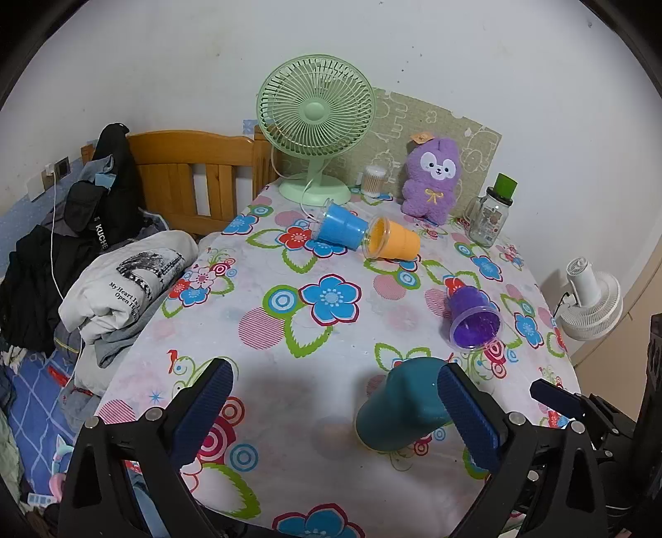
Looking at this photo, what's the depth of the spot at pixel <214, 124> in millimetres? 565 millimetres
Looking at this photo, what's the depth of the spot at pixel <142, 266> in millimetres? 430 millimetres
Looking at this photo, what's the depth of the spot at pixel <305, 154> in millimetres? 453 millimetres
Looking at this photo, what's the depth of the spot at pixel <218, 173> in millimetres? 649 millimetres
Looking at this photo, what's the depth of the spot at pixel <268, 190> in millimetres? 568 millimetres
